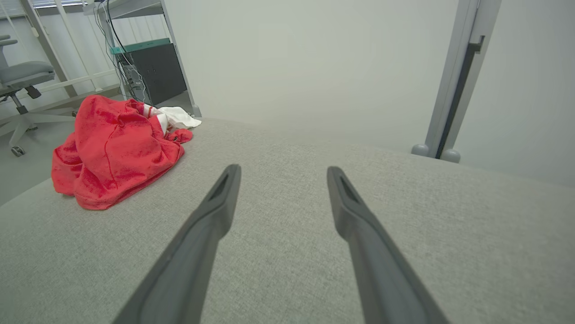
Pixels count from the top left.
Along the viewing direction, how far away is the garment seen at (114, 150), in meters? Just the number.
0.295
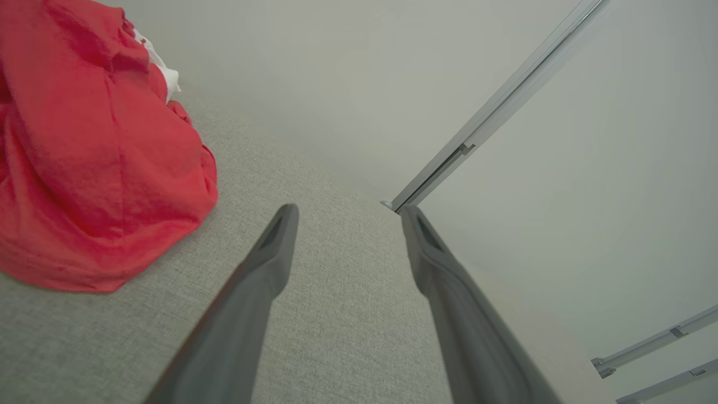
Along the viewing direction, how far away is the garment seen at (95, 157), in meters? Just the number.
0.148
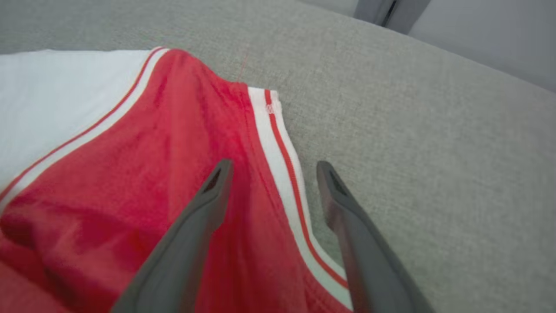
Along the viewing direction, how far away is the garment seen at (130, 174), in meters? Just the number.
0.114
